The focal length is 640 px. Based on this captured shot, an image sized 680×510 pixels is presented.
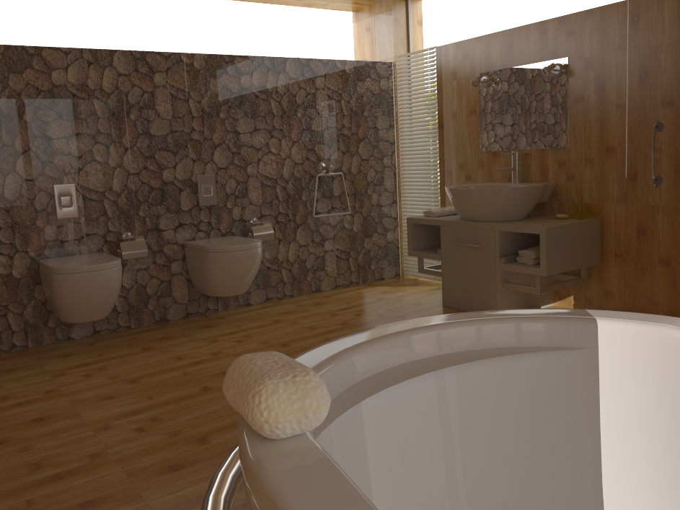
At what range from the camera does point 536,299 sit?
397 cm

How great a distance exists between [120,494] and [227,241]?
7.28ft

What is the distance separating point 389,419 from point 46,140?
126 inches

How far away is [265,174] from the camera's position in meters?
4.44

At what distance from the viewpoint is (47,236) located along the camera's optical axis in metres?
3.67

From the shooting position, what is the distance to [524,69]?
158 inches

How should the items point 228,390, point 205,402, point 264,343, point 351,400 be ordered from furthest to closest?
point 264,343 > point 205,402 > point 351,400 > point 228,390

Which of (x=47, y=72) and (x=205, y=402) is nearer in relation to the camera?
(x=205, y=402)

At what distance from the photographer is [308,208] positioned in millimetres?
4670

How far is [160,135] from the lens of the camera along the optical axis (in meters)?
3.99

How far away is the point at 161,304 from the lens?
4100 millimetres

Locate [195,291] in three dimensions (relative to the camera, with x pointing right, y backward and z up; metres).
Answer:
(-0.96, -4.23, -0.24)

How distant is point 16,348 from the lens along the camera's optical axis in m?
3.64

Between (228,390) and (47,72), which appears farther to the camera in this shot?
(47,72)

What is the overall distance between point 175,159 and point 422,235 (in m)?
1.72

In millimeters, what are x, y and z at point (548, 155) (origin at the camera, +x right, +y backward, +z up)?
(1284, -3959, 614)

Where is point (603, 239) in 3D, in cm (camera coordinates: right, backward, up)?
(152, -373, 9)

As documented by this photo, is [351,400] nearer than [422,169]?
Yes

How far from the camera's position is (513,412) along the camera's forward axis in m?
1.21

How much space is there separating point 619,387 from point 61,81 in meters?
3.47

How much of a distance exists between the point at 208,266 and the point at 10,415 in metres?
1.46

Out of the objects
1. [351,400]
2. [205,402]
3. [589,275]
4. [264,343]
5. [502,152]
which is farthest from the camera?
[502,152]

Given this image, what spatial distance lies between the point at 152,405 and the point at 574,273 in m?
2.58
